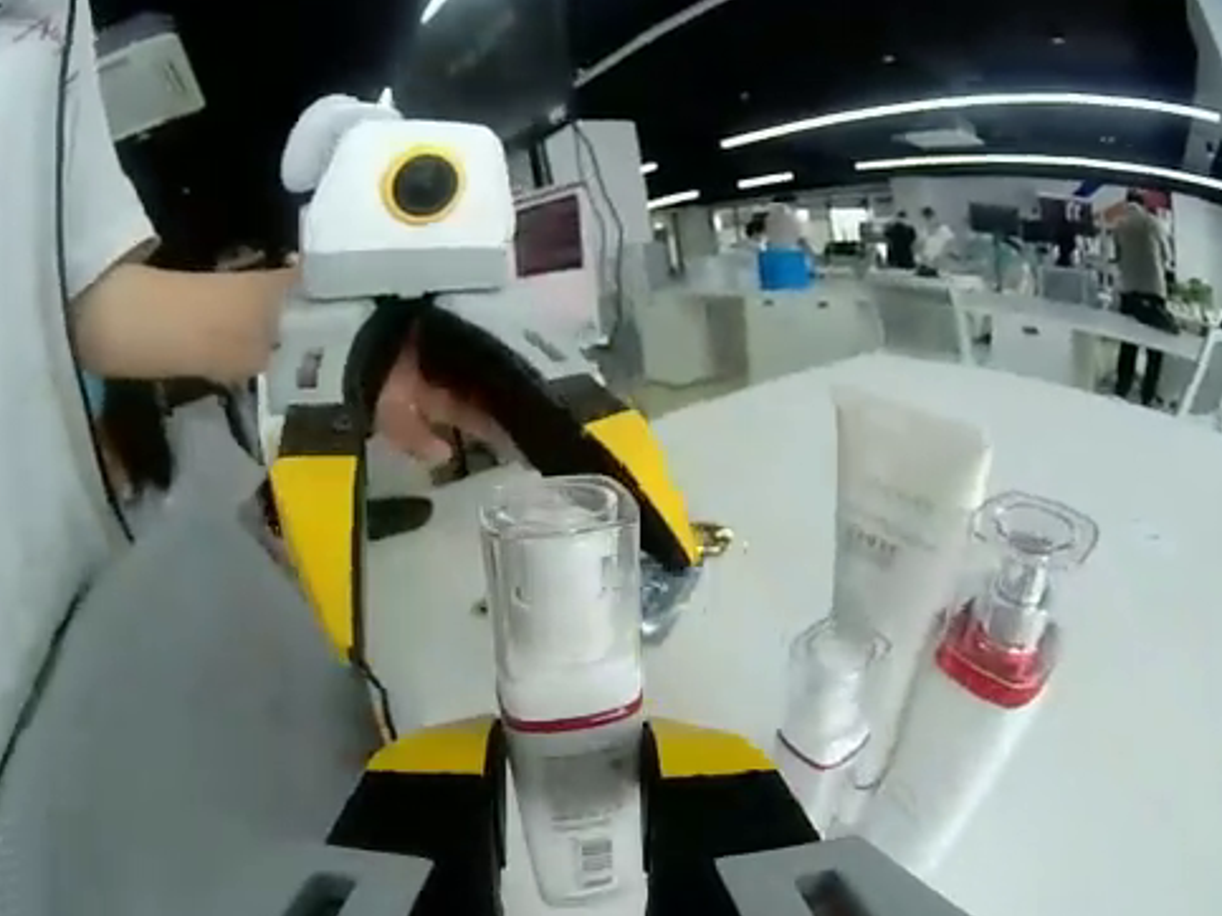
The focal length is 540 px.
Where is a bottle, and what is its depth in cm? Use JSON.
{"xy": [565, 689], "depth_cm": 9.7}
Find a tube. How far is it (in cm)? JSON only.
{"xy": [899, 512], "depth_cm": 14.4}
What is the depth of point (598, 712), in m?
0.098
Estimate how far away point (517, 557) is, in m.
0.094
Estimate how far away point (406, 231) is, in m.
0.158
